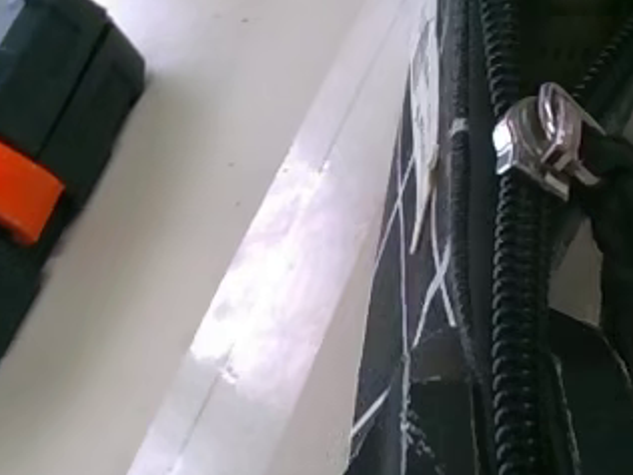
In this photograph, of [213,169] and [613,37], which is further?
[213,169]

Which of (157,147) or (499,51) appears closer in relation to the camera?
(499,51)

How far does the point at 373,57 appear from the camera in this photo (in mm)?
269

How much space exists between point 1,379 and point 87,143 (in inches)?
3.95

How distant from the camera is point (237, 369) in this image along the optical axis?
0.711ft

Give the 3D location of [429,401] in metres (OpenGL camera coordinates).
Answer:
(0.010, -0.014, -0.067)

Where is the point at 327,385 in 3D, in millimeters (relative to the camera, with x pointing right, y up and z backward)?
(3, -37, -193)

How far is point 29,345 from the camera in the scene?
30.0 centimetres

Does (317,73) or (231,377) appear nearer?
(231,377)

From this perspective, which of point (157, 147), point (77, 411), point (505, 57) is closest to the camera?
point (505, 57)

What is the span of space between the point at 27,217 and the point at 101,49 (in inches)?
3.32

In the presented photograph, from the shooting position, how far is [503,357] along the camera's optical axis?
0.218ft

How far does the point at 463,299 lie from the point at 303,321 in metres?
0.140

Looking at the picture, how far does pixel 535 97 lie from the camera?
3.32 inches

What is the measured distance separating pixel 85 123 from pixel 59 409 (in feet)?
0.417

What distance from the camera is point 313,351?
20.3 centimetres

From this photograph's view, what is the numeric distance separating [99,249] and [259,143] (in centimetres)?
7.7

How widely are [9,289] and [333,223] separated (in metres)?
0.140

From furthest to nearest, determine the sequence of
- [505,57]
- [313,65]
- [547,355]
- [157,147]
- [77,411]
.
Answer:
1. [157,147]
2. [313,65]
3. [77,411]
4. [505,57]
5. [547,355]

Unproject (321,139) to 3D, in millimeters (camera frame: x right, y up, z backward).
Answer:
(2, 31, -259)

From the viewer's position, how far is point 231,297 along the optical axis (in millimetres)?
239

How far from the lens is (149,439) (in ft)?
0.728

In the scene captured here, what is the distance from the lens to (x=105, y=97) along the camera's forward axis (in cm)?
35.0
